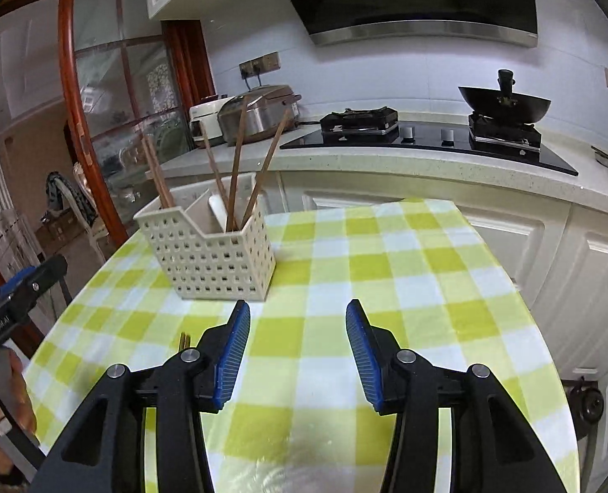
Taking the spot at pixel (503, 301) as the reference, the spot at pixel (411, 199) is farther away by 10.4 inches.
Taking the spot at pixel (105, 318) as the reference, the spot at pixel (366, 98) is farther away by 23.9 inches.
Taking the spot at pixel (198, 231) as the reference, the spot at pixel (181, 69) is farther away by 33.6 inches.
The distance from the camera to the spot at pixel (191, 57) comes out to 44.7 inches.
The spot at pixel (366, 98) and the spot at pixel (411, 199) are 26.8 inches apart.
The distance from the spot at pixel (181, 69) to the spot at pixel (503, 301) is 67.6 inches.
